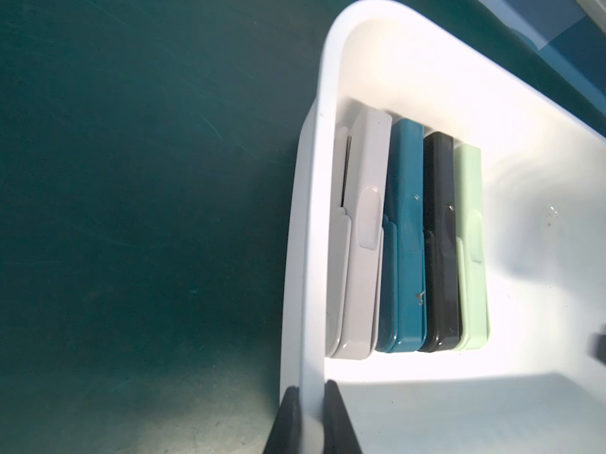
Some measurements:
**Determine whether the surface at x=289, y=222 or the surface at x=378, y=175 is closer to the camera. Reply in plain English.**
Should be the surface at x=378, y=175.

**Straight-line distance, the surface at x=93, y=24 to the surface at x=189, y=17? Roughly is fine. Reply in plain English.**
approx 0.05 m

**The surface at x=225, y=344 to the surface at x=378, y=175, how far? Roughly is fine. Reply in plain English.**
It's about 0.12 m.

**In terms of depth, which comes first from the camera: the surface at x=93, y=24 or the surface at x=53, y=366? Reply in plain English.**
I'd say the surface at x=53, y=366.

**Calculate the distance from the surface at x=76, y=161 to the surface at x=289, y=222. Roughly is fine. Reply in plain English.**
Straight line: 0.11 m.

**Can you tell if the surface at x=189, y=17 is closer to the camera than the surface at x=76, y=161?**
no

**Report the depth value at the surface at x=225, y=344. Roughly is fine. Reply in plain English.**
Roughly 0.14 m from the viewpoint.

